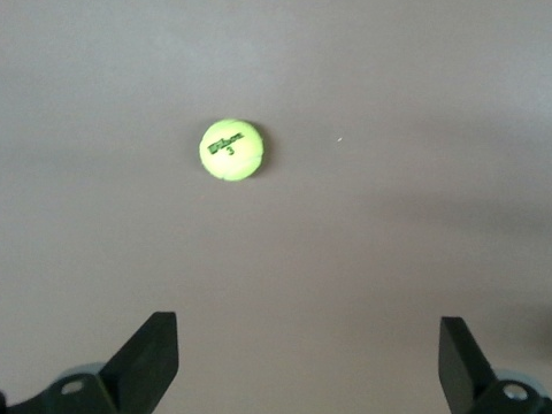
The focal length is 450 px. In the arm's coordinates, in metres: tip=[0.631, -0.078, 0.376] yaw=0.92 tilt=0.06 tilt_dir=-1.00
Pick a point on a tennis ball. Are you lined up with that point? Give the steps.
Tennis ball: at (230, 147)
Where the gripper would land: (335, 177)
Error right in the image ≈ -0.110 m
Error up in the image ≈ 0.043 m
Image right, in the arm's axes = (cos(yaw), sin(yaw)) = (cos(0.92), sin(0.92)) = (0.606, 0.796)
Image up, in the arm's axes = (-sin(yaw), cos(yaw)) = (-0.796, 0.606)
Move = error right · image right + error up · image up = -0.110 · (0.606, 0.796) + 0.043 · (-0.796, 0.606) = (-0.101, -0.062) m
New position = tip + move = (0.631, -0.078) + (-0.101, -0.062) = (0.530, -0.140) m
Distance to move = √((-0.101)² + (-0.062)²) = 0.119 m
Lined up (within 0.02 m)? 0.119 ≥ 0.02, so no
